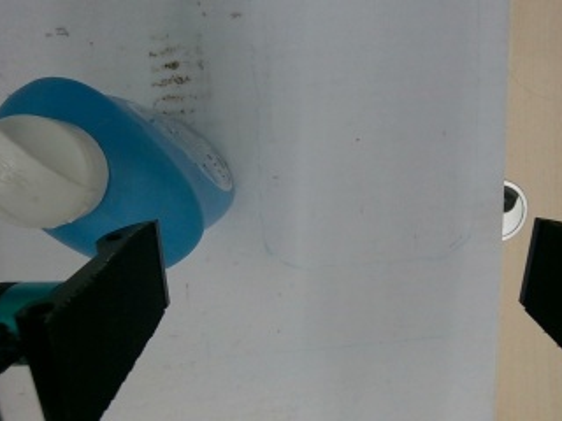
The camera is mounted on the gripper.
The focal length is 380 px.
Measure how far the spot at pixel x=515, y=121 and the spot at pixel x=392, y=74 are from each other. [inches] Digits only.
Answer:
5.0
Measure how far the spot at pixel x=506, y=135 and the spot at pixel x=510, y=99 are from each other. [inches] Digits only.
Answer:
1.3
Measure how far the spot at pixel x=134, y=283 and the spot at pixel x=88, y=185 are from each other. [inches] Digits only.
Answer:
1.8
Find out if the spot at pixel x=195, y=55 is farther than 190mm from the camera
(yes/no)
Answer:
yes
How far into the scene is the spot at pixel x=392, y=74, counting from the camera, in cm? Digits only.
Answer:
29.7
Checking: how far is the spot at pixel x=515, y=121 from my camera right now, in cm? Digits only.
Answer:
32.7
